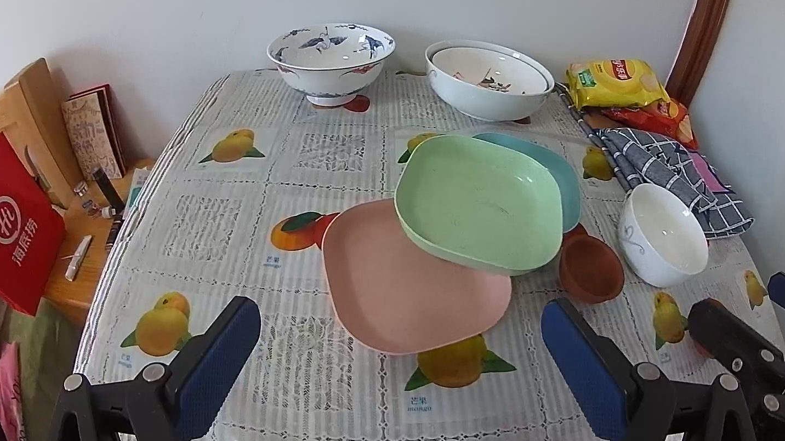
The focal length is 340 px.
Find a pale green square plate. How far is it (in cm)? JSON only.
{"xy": [478, 204], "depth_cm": 30.5}
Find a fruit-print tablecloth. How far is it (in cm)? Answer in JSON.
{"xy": [308, 377], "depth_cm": 21.9}
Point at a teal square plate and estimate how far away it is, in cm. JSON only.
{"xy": [558, 166], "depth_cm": 37.5}
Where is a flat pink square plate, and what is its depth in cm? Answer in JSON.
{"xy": [415, 289], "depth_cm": 27.4}
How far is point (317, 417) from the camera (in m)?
0.20
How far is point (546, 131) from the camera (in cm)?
46.9
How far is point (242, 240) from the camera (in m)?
0.29
